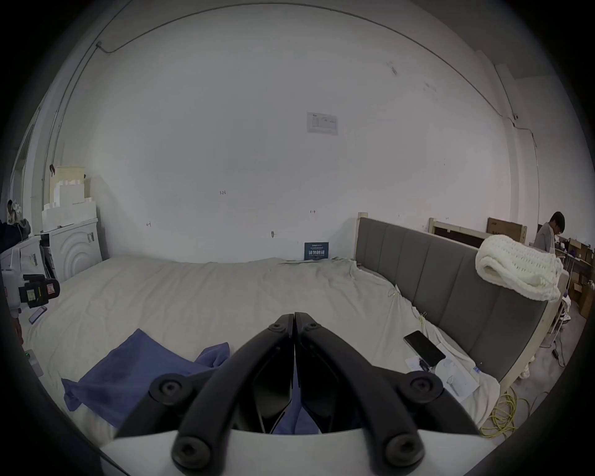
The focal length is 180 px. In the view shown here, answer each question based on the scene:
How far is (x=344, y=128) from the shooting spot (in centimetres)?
109.4

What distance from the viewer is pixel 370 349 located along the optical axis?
1.371 feet

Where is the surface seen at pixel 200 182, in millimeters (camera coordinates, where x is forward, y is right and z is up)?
(1039, -663, 384)

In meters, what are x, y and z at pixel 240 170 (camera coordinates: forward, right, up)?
(1.068, -0.374, 0.446)

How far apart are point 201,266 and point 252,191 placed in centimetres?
58.9

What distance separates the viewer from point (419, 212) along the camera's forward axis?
1.325 meters

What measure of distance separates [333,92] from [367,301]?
4.626ft

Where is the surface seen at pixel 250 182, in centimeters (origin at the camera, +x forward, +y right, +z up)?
(109.5, -31.3, 36.6)

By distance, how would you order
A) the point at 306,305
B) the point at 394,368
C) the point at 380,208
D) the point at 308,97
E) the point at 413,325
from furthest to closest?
1. the point at 380,208
2. the point at 308,97
3. the point at 306,305
4. the point at 413,325
5. the point at 394,368

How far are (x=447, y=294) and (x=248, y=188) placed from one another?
1.178 meters

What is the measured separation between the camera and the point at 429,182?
50.33 inches

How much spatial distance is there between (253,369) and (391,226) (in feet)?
2.947

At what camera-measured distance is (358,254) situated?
44.19 inches

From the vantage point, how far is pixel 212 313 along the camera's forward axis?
569 millimetres

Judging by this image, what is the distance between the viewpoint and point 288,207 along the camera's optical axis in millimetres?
1168

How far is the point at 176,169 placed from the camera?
3.242 ft

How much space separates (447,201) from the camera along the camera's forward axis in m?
1.354

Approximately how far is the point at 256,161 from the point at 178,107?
0.808m

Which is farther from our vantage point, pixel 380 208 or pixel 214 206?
pixel 380 208

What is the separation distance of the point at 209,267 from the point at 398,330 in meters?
1.042

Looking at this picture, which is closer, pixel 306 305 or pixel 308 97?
pixel 306 305

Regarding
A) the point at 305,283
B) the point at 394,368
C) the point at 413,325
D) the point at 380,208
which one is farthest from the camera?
the point at 380,208

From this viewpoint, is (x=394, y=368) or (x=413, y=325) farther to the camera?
(x=413, y=325)
